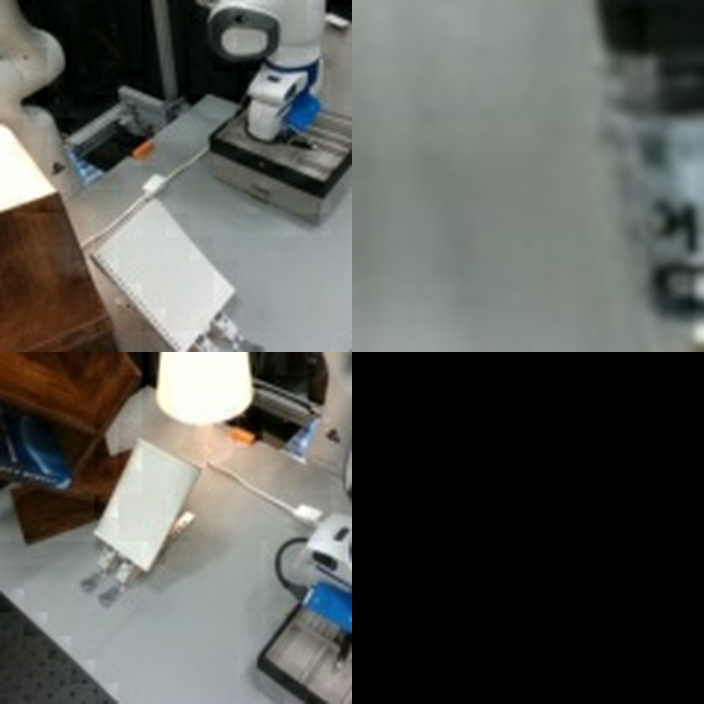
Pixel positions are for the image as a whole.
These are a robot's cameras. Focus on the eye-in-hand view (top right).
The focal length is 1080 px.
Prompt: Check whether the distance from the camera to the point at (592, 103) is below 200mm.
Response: Yes

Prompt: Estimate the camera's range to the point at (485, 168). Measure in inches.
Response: It's about 3.9in away.

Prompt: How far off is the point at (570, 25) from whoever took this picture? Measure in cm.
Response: Estimated at 9.2cm.

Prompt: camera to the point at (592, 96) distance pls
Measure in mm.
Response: It's about 94mm away.

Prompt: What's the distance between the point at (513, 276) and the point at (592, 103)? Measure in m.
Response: Approximately 0.019m.

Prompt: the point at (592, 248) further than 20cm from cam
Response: No

